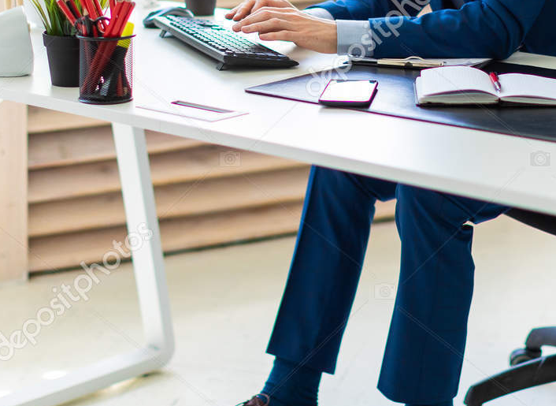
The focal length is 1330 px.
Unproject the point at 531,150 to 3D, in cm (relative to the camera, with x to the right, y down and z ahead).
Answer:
(31, -6, 165)

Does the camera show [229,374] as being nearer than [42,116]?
Yes

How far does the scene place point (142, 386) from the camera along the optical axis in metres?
2.82

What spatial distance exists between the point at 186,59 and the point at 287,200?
1.51 meters

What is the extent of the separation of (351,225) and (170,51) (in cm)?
43

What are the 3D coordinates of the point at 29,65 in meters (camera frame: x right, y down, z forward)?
(-0.40, -0.22, 2.16)

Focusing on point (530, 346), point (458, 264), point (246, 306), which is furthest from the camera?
point (246, 306)

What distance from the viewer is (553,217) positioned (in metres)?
2.23

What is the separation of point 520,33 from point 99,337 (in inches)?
54.0

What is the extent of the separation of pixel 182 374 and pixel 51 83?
0.96 metres

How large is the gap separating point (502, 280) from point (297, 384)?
1.13 metres

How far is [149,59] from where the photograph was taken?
225cm

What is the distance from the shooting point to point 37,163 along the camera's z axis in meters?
3.41

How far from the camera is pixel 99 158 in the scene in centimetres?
348

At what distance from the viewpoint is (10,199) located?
11.1 ft

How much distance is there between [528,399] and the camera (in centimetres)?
269

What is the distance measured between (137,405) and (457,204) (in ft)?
3.07

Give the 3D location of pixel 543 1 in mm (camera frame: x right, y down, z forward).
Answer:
(430, -325, 2136)

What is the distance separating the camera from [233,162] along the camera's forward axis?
3.63 metres

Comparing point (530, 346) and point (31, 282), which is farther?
point (31, 282)

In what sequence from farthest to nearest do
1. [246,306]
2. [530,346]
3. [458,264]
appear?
[246,306], [530,346], [458,264]

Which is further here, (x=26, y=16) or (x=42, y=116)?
(x=42, y=116)

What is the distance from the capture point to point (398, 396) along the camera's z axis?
222cm
